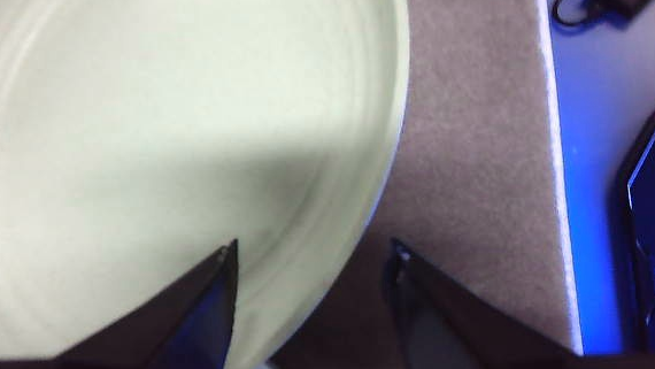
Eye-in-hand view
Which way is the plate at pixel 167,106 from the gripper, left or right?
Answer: Left
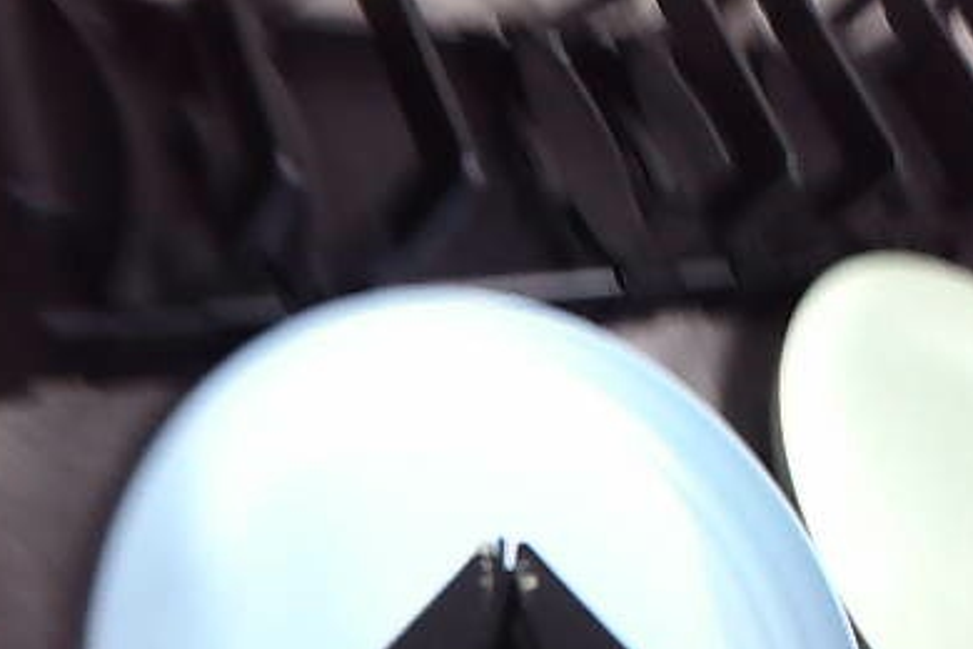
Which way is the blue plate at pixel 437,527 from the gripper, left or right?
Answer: Left
